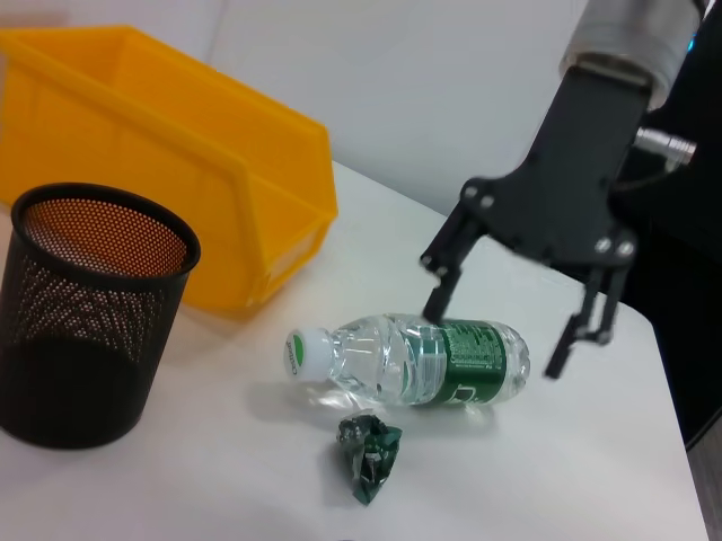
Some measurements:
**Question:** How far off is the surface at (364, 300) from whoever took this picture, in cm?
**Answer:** 56.6 cm.

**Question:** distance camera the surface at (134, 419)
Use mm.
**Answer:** 354 mm.

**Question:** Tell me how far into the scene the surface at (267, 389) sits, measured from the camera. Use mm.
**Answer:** 424 mm.

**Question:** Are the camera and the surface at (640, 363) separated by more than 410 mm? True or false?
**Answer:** True.

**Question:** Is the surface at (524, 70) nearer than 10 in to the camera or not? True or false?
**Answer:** False.

